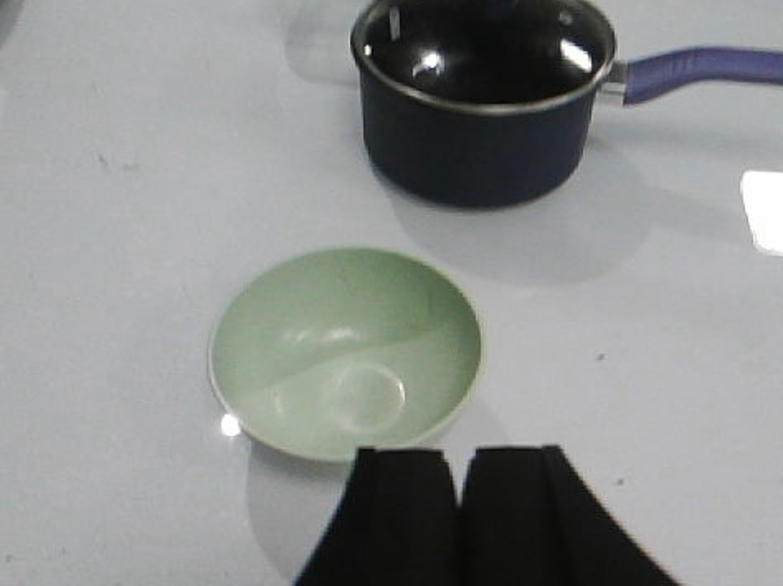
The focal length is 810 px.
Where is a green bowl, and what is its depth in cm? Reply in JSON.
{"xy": [347, 349], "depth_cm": 47.1}
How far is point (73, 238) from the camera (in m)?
0.51
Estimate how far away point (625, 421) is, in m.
0.45
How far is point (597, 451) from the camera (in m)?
0.43
